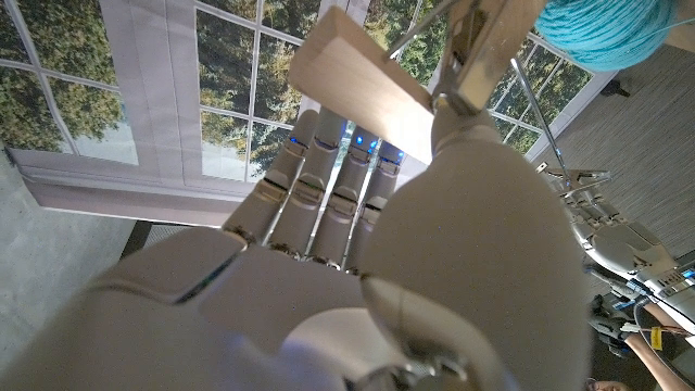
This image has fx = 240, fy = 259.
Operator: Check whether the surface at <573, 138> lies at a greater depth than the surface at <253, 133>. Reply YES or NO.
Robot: YES.
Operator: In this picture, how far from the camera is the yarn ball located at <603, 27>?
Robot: Looks like 11.7 inches.
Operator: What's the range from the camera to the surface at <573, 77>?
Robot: Roughly 30.6 inches.
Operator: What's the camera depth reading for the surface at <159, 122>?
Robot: I'd estimate 23.6 inches.
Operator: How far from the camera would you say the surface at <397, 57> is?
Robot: Approximately 24.3 inches.
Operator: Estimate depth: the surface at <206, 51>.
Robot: About 20.7 inches from the camera.
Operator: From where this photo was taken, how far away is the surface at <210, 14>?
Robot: Looks like 19.2 inches.
